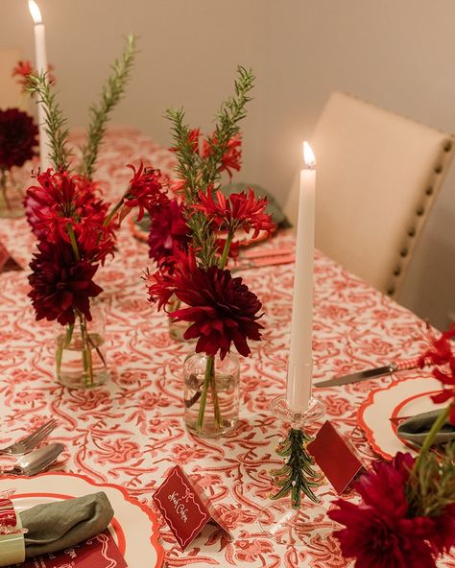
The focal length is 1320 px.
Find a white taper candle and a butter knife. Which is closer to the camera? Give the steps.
White taper candle: at (303, 292), depth ≈ 116.3 cm
Butter knife: at (371, 373), depth ≈ 152.3 cm
Comparison: 116.3 < 152.3
Answer: white taper candle
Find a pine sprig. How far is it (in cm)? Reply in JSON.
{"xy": [207, 164], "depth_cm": 138.3}
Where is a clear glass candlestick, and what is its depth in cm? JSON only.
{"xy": [284, 509], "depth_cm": 127.3}
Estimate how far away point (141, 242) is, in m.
1.944
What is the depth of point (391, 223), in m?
2.052
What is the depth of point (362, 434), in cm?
141.1
